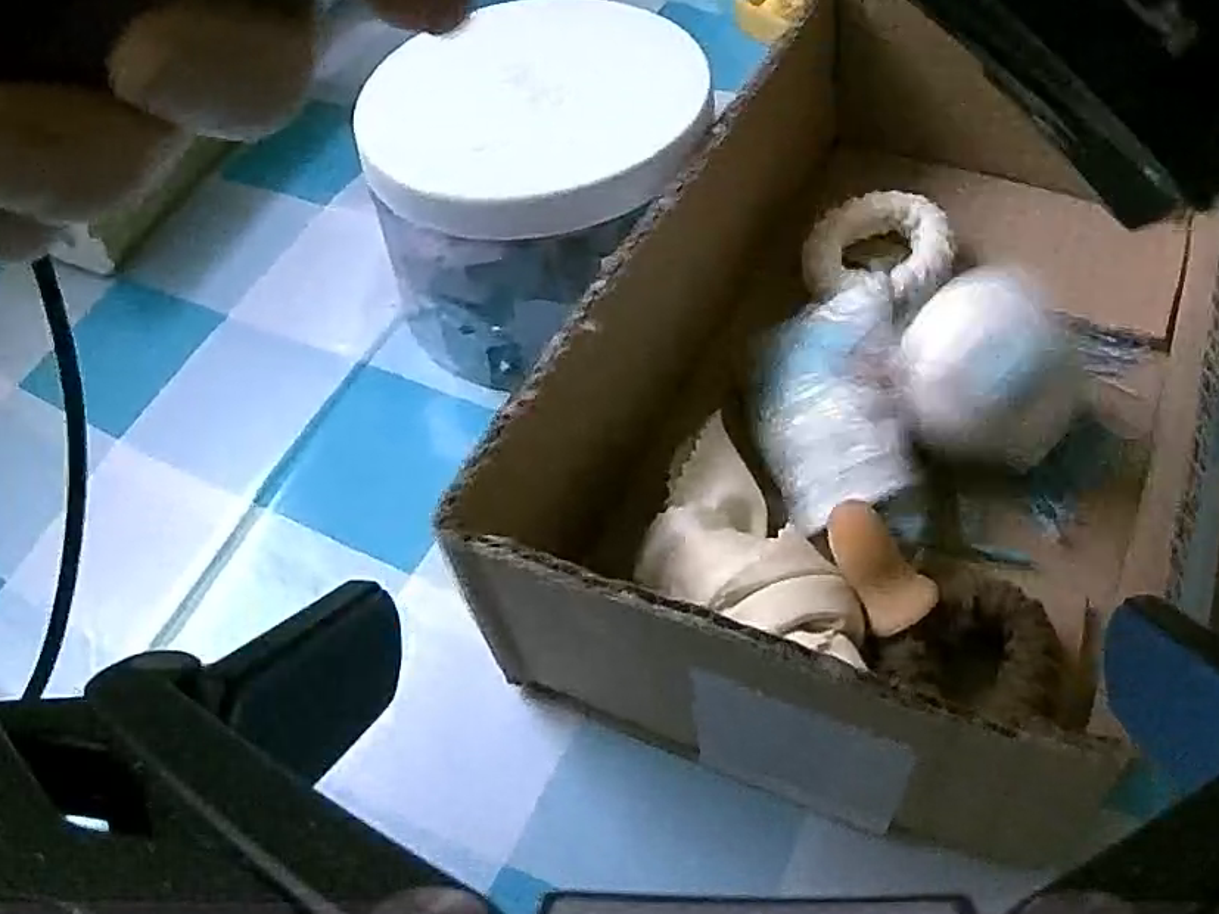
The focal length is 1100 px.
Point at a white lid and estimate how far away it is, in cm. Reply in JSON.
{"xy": [553, 115], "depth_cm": 26.7}
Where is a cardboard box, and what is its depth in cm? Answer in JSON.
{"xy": [864, 95], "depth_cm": 34.4}
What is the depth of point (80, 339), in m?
0.304
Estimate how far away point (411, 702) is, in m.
0.229
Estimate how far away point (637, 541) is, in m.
0.253
